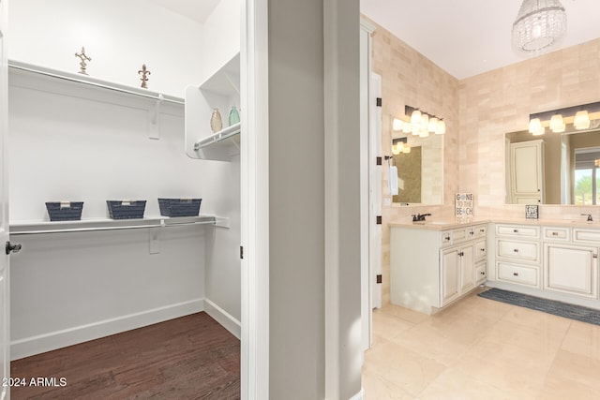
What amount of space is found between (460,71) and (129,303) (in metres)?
5.06

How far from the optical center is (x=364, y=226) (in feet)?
6.75

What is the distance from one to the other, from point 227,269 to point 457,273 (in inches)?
95.5

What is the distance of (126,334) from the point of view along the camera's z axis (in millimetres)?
2436

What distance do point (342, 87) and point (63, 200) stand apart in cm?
226

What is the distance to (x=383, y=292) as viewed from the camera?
3234 mm

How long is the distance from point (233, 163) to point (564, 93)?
4.19m

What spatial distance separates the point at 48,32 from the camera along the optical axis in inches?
86.0

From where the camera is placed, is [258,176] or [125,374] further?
[125,374]

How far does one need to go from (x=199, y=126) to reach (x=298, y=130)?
1410mm

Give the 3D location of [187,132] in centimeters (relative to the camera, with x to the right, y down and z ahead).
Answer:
(-96, -58, 246)

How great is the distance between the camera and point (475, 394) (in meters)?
1.71

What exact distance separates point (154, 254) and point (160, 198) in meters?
0.53

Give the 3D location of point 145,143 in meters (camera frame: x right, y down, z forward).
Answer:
(-1.42, -0.52, 2.65)

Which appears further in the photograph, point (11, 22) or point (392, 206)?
point (392, 206)

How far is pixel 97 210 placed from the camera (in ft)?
7.91

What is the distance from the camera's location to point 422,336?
2.46 metres

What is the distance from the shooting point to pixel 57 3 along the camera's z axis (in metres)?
2.22

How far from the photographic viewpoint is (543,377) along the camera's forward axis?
187 cm

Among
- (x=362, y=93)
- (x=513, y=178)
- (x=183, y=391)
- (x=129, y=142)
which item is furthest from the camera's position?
(x=513, y=178)

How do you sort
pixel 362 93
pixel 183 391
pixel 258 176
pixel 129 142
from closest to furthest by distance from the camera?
pixel 258 176 < pixel 183 391 < pixel 362 93 < pixel 129 142

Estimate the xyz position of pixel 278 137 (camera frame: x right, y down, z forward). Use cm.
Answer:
(-10, -30, 138)
